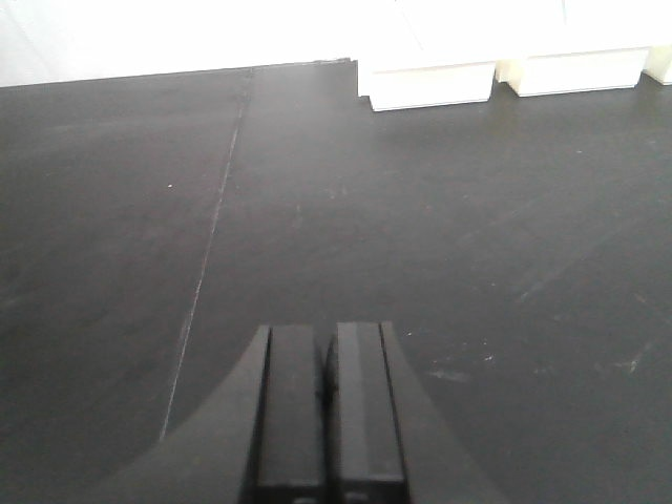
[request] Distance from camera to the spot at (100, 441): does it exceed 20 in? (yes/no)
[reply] no
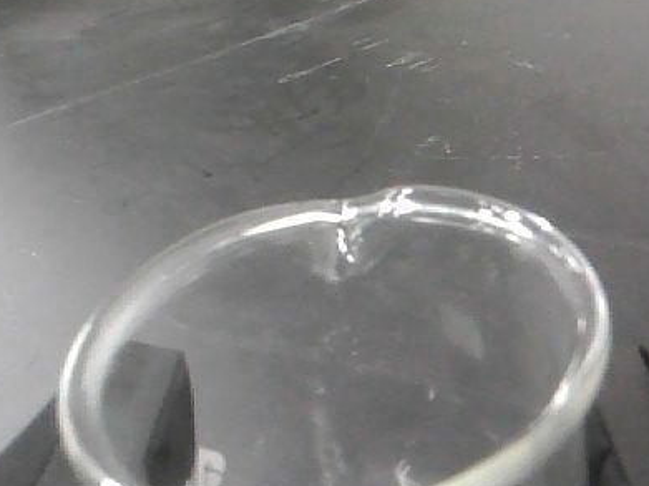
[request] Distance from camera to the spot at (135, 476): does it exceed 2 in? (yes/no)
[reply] yes
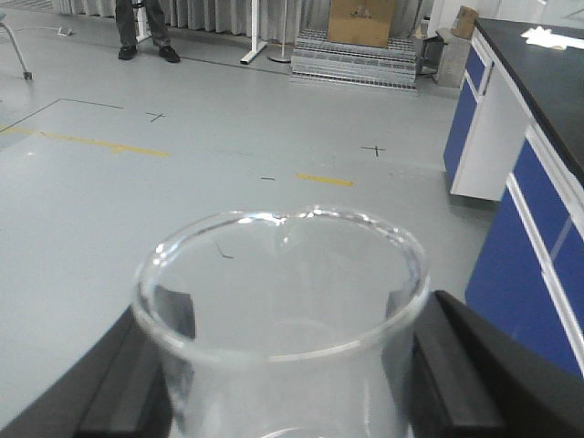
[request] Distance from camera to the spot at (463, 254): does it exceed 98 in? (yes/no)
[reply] no
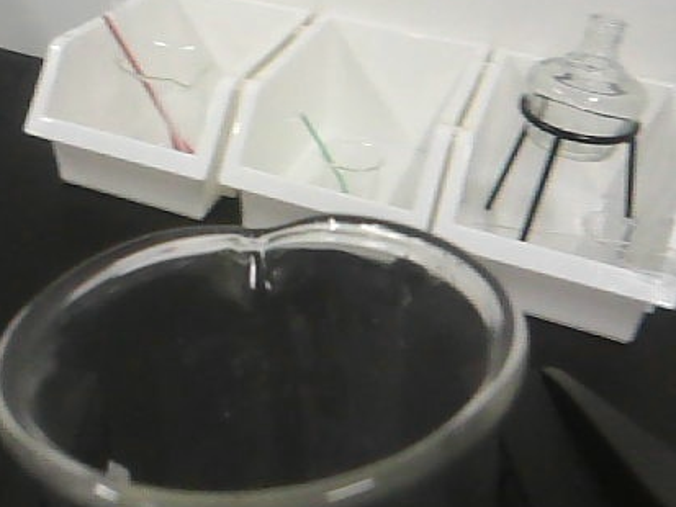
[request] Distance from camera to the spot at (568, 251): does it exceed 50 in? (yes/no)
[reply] no
